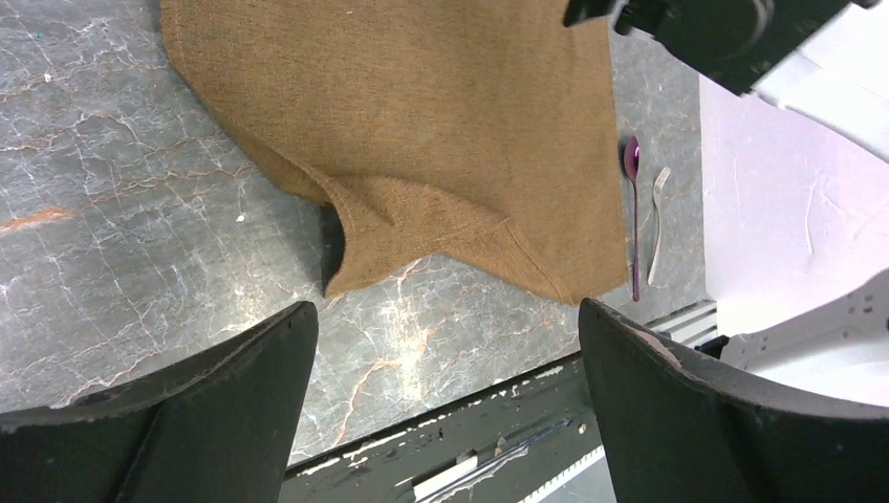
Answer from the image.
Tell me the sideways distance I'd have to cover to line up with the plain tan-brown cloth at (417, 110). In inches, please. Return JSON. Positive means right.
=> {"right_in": -0.9}
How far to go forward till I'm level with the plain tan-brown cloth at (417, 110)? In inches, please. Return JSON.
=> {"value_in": 9.1}
